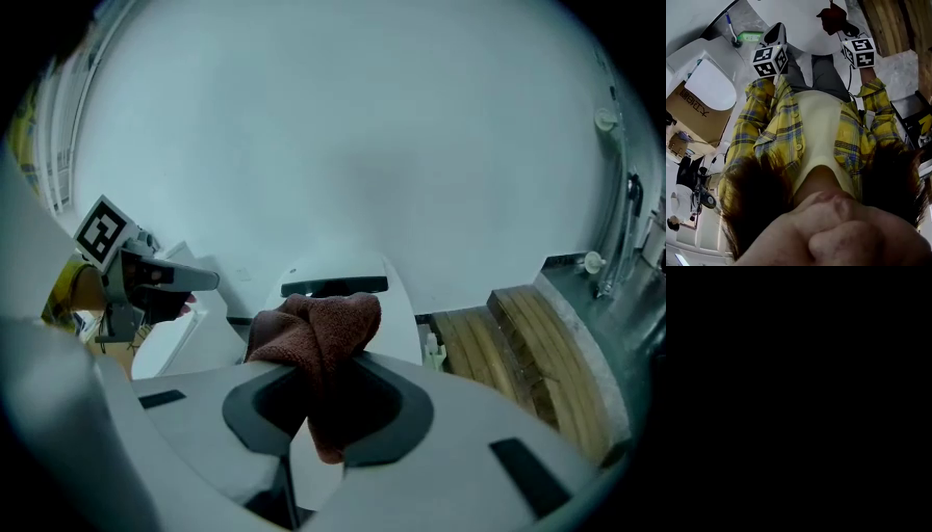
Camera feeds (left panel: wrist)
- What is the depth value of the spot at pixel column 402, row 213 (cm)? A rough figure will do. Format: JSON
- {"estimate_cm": 49}
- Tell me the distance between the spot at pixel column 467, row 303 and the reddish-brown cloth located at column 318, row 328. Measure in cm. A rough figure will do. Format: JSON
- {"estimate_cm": 93}
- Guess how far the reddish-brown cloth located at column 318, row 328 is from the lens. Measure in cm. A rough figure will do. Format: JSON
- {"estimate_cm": 9}
